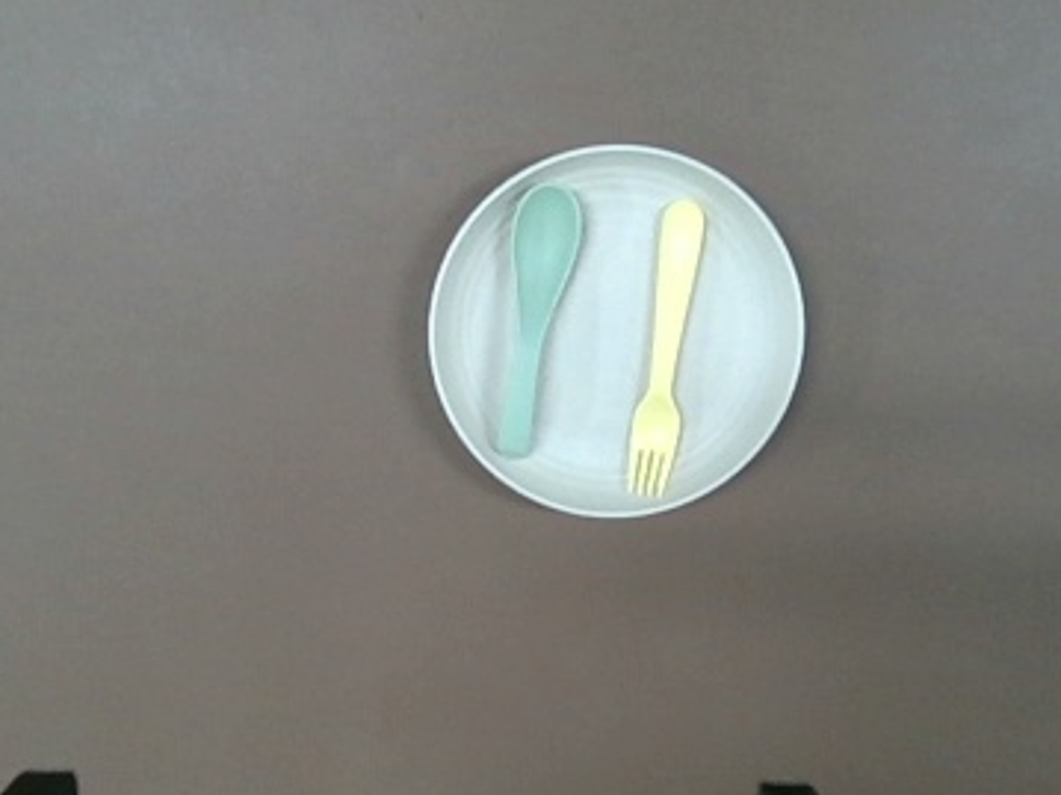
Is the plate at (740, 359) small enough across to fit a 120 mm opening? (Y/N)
N
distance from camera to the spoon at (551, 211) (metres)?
Its depth is about 0.606 m.
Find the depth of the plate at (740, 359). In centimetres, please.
62.9 cm or so.
